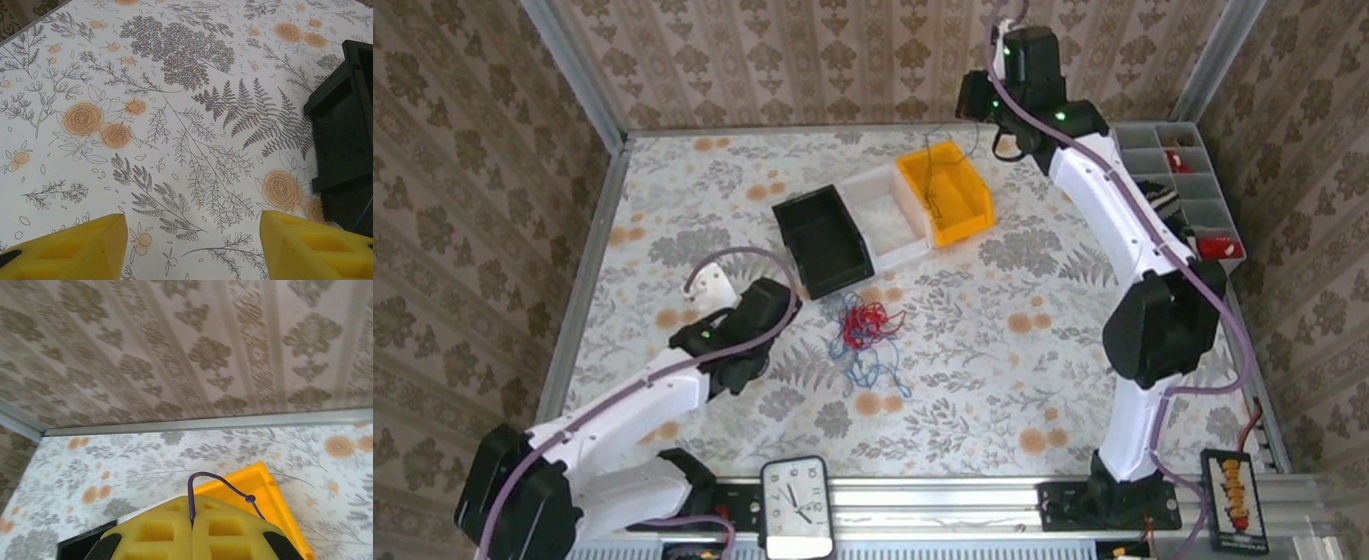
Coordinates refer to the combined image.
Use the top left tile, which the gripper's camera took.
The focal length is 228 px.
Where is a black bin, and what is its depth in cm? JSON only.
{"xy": [350, 146], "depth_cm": 19.9}
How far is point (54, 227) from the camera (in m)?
0.19
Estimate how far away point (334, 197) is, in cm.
20.3
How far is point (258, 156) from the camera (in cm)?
23.8
